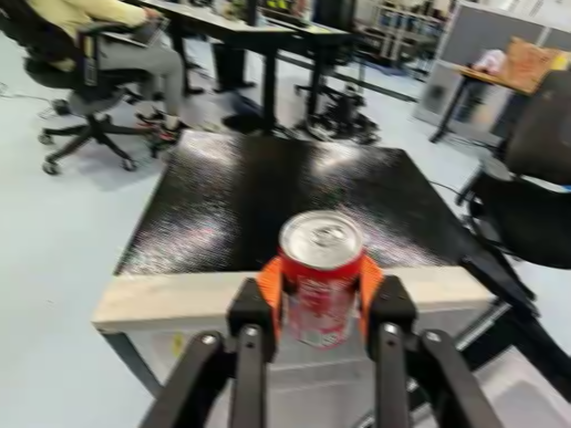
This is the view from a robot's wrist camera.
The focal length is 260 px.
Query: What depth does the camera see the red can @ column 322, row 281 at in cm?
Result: The red can @ column 322, row 281 sits about 17 cm away.
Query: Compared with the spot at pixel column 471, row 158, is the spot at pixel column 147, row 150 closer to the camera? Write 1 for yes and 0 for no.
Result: 1
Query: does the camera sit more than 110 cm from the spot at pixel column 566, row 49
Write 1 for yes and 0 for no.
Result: 1
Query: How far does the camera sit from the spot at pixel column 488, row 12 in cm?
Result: Close to 227 cm.
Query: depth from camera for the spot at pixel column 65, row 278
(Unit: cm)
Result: About 118 cm from the camera.
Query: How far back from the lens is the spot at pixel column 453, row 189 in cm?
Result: I'd estimate 203 cm.
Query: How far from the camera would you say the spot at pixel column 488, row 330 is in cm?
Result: 31 cm, roughly.
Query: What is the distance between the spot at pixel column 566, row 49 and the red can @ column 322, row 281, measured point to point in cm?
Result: Around 355 cm, point to point.
